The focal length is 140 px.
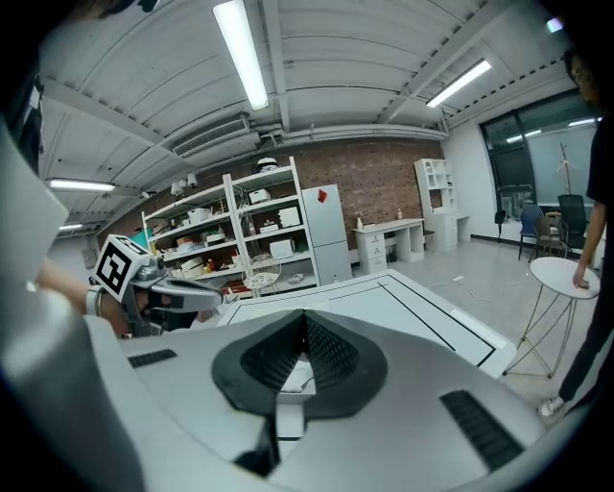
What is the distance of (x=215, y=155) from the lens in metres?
2.080

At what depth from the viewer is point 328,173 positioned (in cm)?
257.9

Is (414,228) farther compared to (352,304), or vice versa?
(414,228)

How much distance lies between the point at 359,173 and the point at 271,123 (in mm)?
1855

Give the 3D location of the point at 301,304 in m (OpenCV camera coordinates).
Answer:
(-0.022, 0.262, 0.582)

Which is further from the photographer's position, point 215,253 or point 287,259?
point 215,253

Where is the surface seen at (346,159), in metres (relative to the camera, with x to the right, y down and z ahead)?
(0.771, -1.586, 2.551)

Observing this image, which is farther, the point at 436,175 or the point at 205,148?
the point at 436,175

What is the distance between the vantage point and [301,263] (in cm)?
264.6

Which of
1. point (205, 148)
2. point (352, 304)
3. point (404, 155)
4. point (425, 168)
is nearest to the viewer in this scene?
point (352, 304)

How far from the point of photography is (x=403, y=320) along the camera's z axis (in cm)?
34.1

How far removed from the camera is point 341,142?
2490mm

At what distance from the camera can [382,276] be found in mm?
627

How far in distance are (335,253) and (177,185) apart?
285.7 cm

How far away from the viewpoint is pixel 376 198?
2.688 m

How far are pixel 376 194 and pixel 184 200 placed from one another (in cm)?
345.5

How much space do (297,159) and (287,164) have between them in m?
0.228

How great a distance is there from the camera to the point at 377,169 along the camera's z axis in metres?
2.601

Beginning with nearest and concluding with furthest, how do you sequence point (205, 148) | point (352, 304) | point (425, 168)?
point (352, 304), point (205, 148), point (425, 168)

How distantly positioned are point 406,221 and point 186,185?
3.966 metres

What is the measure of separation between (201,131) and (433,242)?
473.2cm

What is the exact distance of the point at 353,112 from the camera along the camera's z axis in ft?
6.902

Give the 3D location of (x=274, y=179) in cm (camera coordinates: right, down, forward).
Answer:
(-52.4, -102.0, 223.2)
